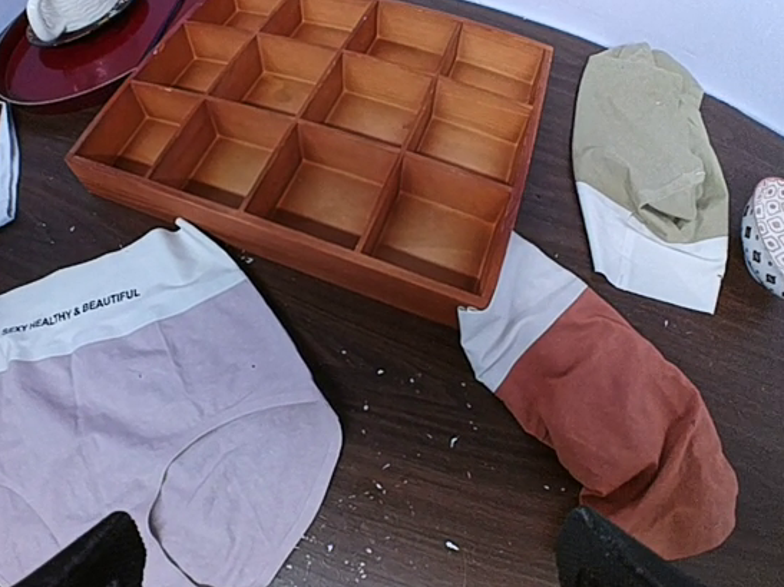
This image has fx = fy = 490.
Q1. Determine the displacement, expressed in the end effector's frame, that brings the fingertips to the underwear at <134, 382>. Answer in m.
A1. 0.148 meters left, then 0.100 meters down, then 0.200 meters forward

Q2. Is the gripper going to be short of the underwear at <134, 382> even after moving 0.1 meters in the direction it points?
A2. Yes

